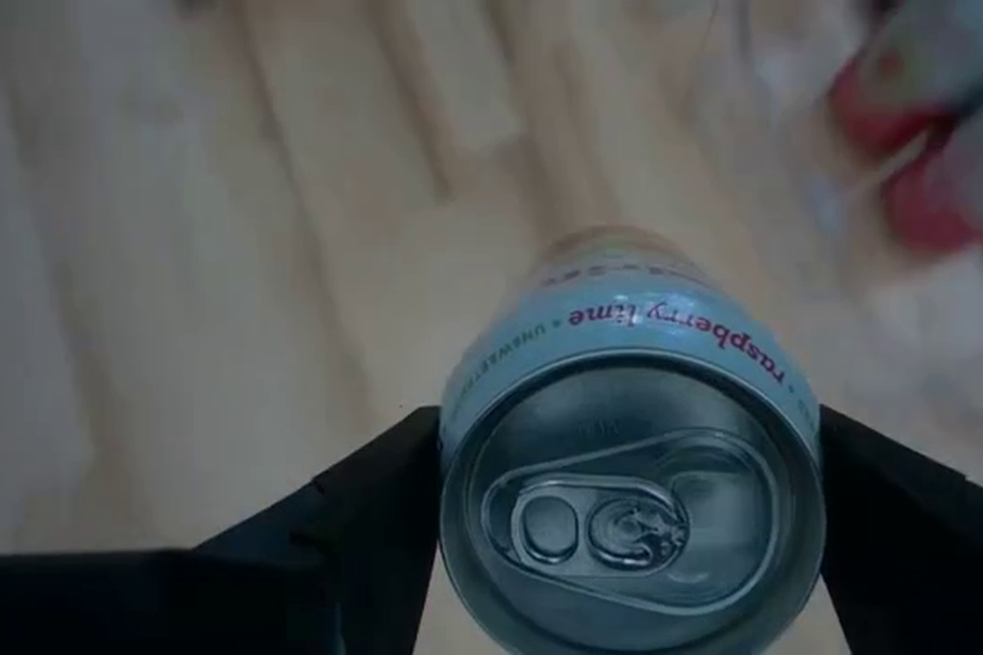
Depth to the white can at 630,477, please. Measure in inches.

3.1 inches.

